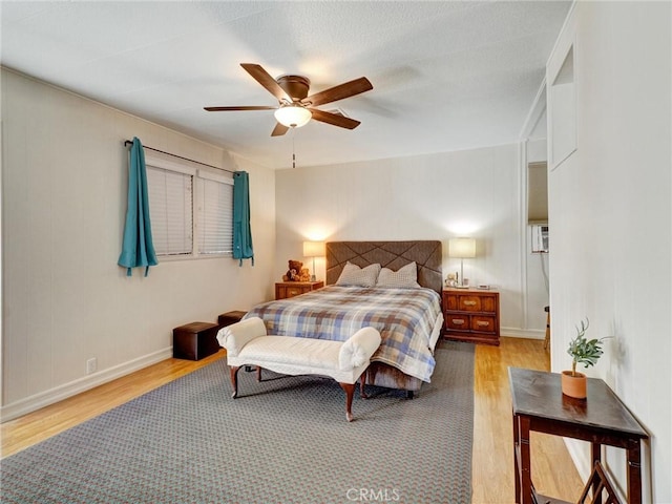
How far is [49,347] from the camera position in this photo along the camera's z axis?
2730mm

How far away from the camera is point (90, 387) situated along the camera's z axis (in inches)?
118

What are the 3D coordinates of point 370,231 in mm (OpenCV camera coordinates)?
(537, -322, 5211)

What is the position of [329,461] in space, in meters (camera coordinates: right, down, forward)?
(-0.04, 1.22, 1.93)

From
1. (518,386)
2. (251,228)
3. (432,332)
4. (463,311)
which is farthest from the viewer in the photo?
(251,228)

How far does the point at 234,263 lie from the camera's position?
16.0 feet

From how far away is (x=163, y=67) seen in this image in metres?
2.49

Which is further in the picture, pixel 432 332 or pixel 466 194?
pixel 466 194

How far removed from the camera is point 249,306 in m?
5.16

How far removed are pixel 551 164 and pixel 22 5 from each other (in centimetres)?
340

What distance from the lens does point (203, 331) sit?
375 centimetres

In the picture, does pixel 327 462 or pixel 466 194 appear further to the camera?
pixel 466 194

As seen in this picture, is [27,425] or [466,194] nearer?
[27,425]

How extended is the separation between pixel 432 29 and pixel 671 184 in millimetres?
1650

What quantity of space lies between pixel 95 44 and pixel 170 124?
1489 mm

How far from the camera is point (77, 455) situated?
2021mm

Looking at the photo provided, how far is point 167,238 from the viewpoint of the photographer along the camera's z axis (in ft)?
12.5

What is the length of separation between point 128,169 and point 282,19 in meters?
2.35

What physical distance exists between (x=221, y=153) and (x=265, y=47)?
2.63 metres

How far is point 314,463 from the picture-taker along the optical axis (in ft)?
6.29

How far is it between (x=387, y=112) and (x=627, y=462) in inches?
124

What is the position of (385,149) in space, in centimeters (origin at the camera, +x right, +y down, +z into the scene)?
(70, -144, 466)

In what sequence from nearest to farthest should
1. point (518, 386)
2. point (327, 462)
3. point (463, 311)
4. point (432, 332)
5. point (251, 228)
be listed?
point (518, 386) → point (327, 462) → point (432, 332) → point (463, 311) → point (251, 228)
